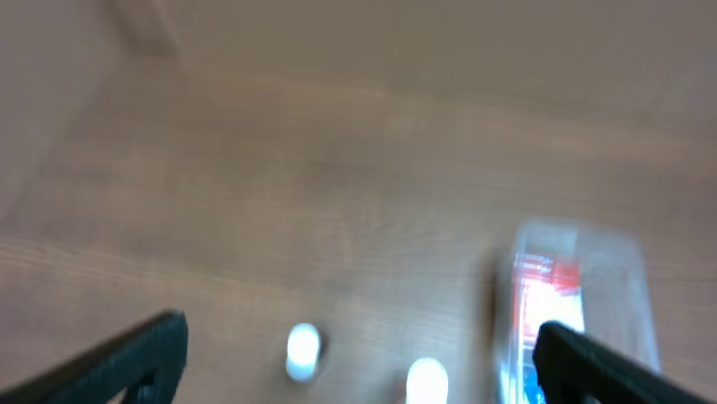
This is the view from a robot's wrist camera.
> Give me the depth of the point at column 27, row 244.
~50.3 cm
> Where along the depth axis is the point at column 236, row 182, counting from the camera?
~56.3 cm
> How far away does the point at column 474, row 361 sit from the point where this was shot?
~44.4 cm
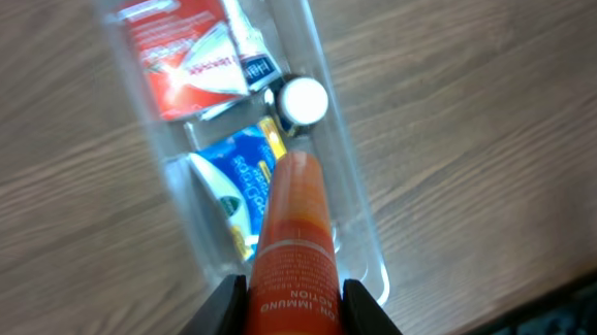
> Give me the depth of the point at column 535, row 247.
~39.3 cm
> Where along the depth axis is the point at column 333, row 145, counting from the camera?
~34.4 cm
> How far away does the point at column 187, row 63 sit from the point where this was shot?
~24.6 cm
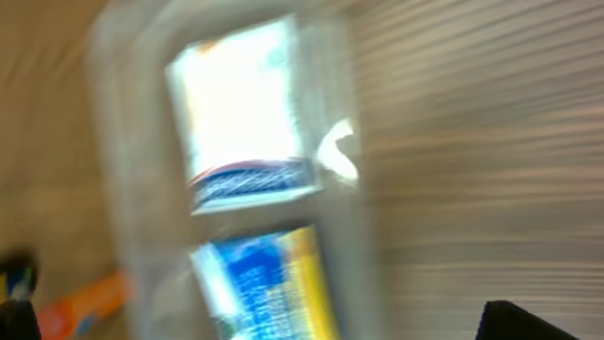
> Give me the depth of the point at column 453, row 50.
~29.3 cm
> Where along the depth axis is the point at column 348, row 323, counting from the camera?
~33.2 cm
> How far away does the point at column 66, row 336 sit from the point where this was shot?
~30.8 cm
